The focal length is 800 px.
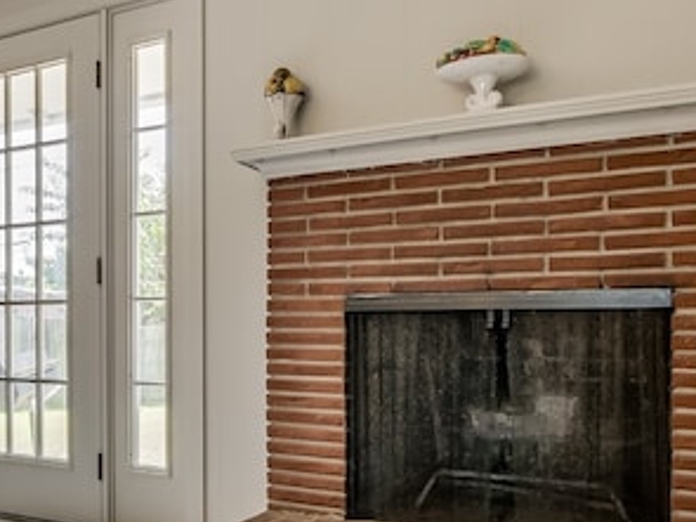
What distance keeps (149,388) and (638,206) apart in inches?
69.7

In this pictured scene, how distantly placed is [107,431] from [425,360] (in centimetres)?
130

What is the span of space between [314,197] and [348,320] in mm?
413

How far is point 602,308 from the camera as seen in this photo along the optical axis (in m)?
2.26

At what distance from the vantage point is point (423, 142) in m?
2.41

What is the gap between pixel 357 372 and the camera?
256 centimetres

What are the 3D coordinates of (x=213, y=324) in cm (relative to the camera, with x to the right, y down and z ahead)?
(-48, 23, 279)

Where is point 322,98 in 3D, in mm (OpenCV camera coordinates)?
(-96, -530, 2691)

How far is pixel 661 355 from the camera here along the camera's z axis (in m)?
2.23

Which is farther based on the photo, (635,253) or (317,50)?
(317,50)

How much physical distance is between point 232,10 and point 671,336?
69.8 inches

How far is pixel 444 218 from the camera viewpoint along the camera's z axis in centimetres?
244

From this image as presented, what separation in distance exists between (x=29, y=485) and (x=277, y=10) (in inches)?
82.8

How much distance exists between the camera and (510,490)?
2380 millimetres

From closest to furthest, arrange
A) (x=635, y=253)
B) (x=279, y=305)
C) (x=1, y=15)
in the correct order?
1. (x=635, y=253)
2. (x=279, y=305)
3. (x=1, y=15)

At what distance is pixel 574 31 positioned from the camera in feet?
7.81

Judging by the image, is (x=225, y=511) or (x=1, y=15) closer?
(x=225, y=511)

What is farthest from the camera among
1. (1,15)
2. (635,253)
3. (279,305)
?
(1,15)

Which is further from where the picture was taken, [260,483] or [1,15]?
[1,15]

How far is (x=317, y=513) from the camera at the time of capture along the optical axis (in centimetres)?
252

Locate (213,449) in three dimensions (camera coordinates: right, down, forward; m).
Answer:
(-0.48, 0.67, 2.75)

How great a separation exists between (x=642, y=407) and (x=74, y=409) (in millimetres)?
2042

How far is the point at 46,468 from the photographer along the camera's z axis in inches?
122
